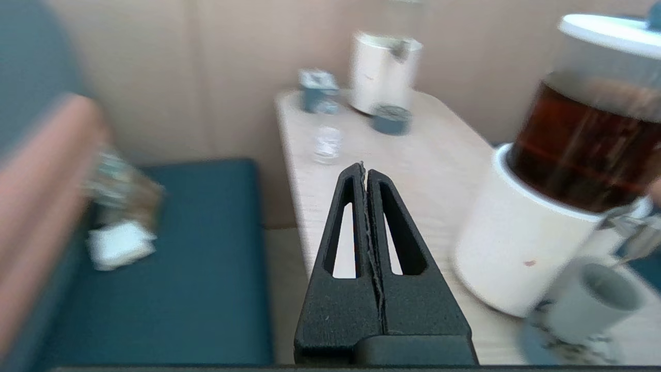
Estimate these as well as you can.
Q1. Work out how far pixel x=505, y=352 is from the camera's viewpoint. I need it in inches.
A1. Around 20.6 inches.

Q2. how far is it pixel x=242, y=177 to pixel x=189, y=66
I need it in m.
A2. Around 0.438 meters.

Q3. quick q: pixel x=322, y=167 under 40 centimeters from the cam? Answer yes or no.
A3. No.

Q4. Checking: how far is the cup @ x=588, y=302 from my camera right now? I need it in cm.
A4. Around 43.8 centimeters.

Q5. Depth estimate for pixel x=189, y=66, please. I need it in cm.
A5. Around 117.5 centimeters.

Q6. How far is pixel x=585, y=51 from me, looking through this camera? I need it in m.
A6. Around 0.386 meters.

